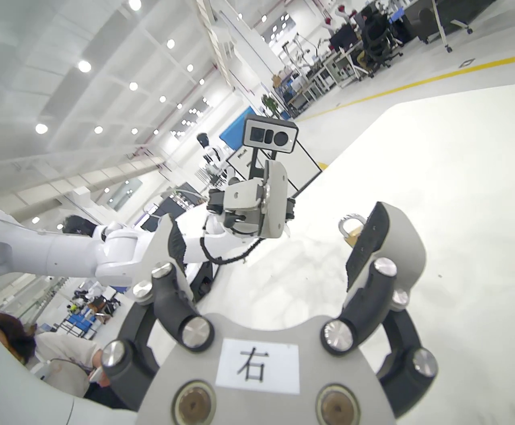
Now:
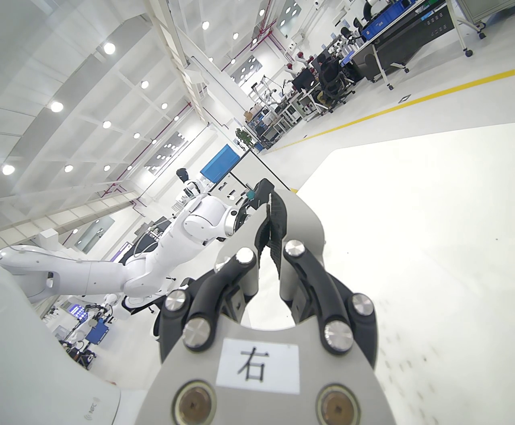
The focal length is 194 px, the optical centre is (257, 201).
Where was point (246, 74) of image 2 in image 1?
[277, 33]
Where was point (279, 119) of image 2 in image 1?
[310, 85]
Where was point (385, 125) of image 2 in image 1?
[442, 93]
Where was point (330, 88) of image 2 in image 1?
[374, 48]
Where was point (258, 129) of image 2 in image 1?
[285, 96]
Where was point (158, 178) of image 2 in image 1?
[183, 144]
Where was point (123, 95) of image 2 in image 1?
[147, 54]
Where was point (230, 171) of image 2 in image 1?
hidden
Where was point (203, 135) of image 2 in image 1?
[228, 101]
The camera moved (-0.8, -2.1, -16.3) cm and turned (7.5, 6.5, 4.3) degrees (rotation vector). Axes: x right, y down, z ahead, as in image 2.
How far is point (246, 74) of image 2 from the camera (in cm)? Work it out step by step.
In image 1: (277, 33)
Lens distortion: too large to triangulate
Depth by eye: about 572.8 cm
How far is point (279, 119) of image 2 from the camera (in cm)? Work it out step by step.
In image 1: (310, 85)
Lens distortion: small
With the camera's turn undone = (310, 85) rotated by (-7.5, -6.5, -4.3) degrees = (277, 117)
Disparity in x = 277 - 279 = -2 px, too small to triangulate
Depth by eye: about 551.3 cm
